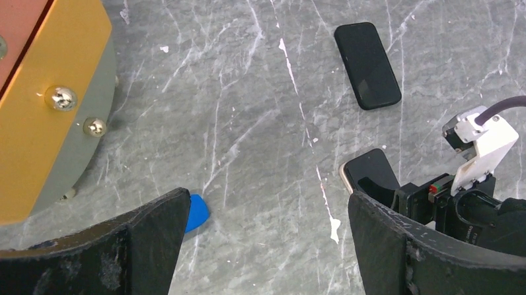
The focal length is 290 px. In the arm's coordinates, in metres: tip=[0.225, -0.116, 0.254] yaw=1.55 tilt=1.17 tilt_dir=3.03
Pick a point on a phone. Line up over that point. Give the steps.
Phone: pixel (374, 84)
Spot straight below the gripper: (237, 220)
Gap right in the image ≈ 0.207 m
Gap up in the image ≈ 0.219 m
Image right, in the arm's axes = (cos(yaw), sin(yaw)) = (cos(1.55), sin(1.55)) = (0.021, 1.000)
Image up, in the arm's axes = (-sin(yaw), cos(yaw)) = (-1.000, 0.021)
Move = gap right * image right + gap up * image up = 0.207 * (0.021, 1.000) + 0.219 * (-1.000, 0.021) = (-0.215, 0.212) m
New position = tip + move = (0.225, -0.116) + (-0.215, 0.212) = (0.010, 0.096) m
Distance to move = sqrt((-0.215)^2 + 0.212^2) = 0.302 m
Lined up before moving (within 0.02 m)? 0.302 >= 0.02, so no
